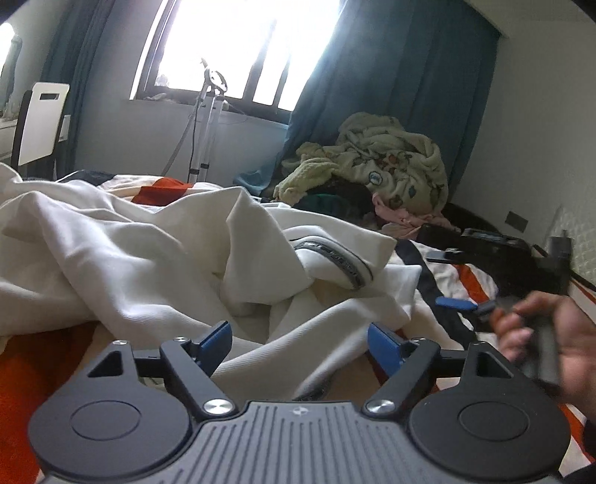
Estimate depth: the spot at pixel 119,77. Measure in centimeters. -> roughly 119 cm
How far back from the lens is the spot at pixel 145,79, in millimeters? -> roughly 1317 mm
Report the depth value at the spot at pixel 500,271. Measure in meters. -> roughly 0.26 m
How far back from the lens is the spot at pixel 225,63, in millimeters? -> roughly 1448 mm
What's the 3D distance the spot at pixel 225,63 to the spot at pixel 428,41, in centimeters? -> roughly 142 cm
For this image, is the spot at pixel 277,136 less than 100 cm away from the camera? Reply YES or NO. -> NO
